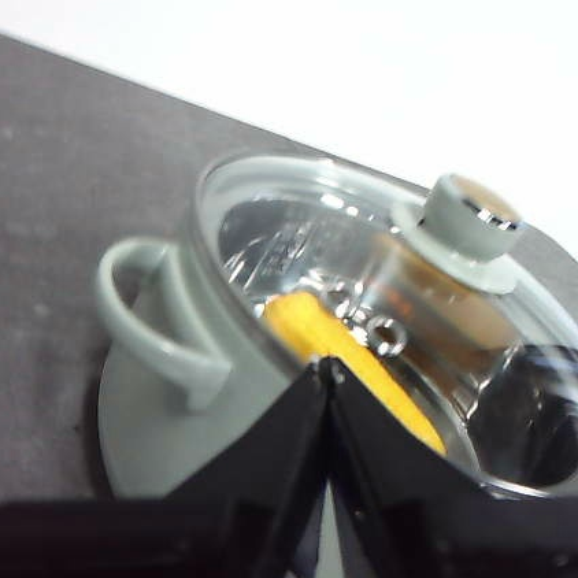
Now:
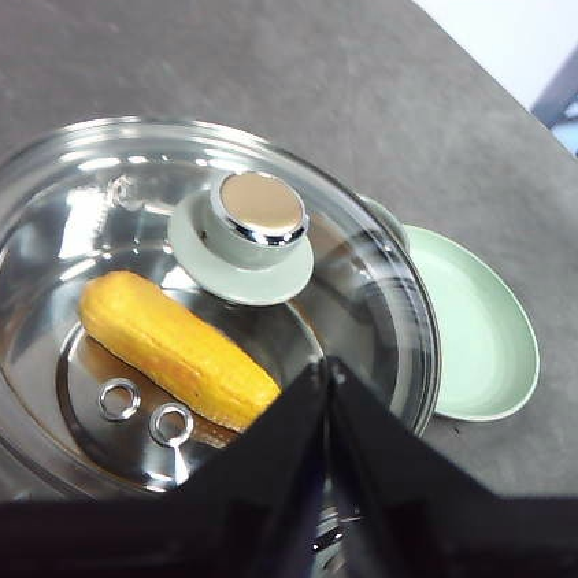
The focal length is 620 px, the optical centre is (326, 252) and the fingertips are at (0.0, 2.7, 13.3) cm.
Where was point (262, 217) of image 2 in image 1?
[486, 201]
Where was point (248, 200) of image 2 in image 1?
[474, 190]
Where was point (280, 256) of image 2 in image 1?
[493, 246]
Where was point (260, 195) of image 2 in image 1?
[481, 193]
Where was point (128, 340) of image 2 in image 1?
[303, 346]
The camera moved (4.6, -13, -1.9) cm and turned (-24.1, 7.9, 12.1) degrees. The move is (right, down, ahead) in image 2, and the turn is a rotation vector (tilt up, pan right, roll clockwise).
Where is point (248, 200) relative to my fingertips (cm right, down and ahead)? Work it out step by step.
In image 1: (474, 190)
Lens distortion: small
With the camera's turn undone = (474, 190) rotated by (24.1, -7.9, -12.1) degrees = (353, -123)
Disparity in y = -123 − 200 = -323 px
Pixels from centre = -123 − 252 = -375 px
Depth = (focal length × move down − pixels from centre × move ahead) / disparity = (620 × (-13) − (-375) × (-1.9)) / (-323) = (-8060 − 712.5) / (-323) = -8772.5 / (-323) = 27.2 cm
Right of the camera = (x − centre x) × depth / focal length = (248 − 326) × 27.2 / 620 = -3.4 cm
Down from the camera = (y − centre y) × depth / focal length = (200 − 252) × 27.2 / 620 = -2.3 cm
Offset = (right, down, depth) − fingertips = (-3.4, -2.3, 27.2) − (0.0, 2.7, 13.3) = (-3.4, -5.0, 13.9) cm
Would the fingertips close on that exact spot? no
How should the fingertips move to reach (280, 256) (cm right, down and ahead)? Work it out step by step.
In image 1: (493, 246)
Lens distortion: small
With the camera's turn undone = (493, 246) rotated by (24.1, -7.9, -12.1) degrees = (382, -57)
Disparity in y = -57 − 256 = -313 px
Pixels from centre = -57 − 252 = -309 px
Depth = (focal length × move down − pixels from centre × move ahead) / disparity = (620 × (-13) − (-309) × (-1.9)) / (-313) = (-8060 − 587.1) / (-313) = -8647.1 / (-313) = 27.6 cm
Right of the camera = (x − centre x) × depth / focal length = (280 − 326) × 27.6 / 620 = -2.0 cm
Down from the camera = (y − centre y) × depth / focal length = (256 − 252) × 27.6 / 620 = 0.2 cm
Offset = (right, down, depth) − fingertips = (-2.0, 0.2, 27.6) − (0.0, 2.7, 13.3) = (-2.0, -2.5, 14.3) cm
Would the fingertips close on that exact spot? no
